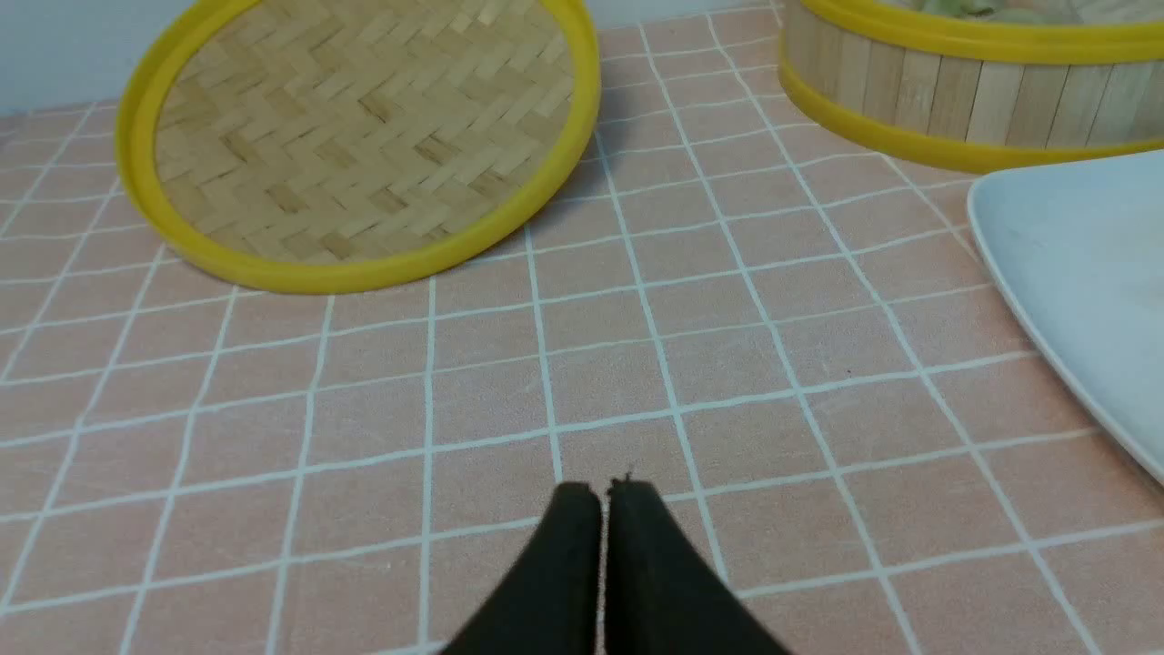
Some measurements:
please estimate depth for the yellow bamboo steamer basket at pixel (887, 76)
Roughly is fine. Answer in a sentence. The depth is 410 mm.
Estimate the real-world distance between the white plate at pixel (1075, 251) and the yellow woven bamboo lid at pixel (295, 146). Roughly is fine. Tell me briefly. Somewhere around 391 mm.
